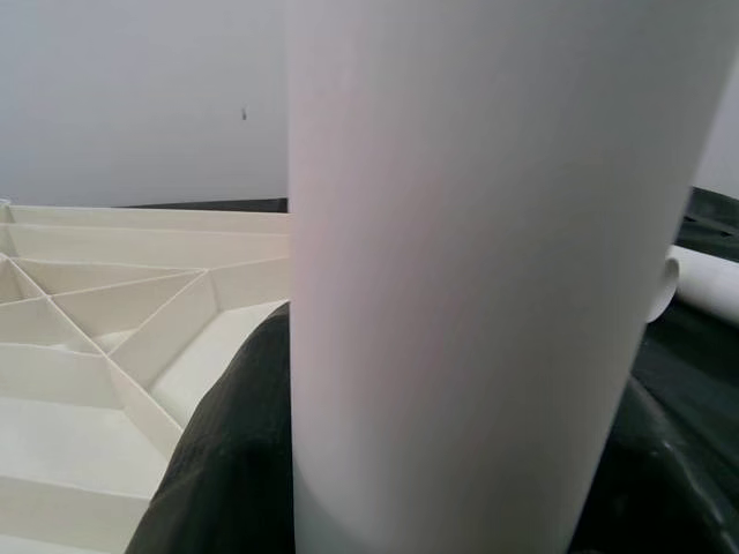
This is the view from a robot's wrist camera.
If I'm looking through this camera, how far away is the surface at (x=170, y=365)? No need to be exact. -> 25 cm or so.
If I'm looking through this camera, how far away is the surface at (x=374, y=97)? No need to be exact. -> 5 cm or so.
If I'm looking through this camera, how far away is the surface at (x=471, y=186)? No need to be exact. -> 5 cm or so.
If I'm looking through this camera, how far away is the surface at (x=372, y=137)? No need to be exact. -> 5 cm or so.
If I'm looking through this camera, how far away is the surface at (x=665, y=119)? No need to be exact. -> 5 cm or so.
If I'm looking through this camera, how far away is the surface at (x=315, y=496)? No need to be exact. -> 6 cm or so.
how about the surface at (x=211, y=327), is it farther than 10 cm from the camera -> yes
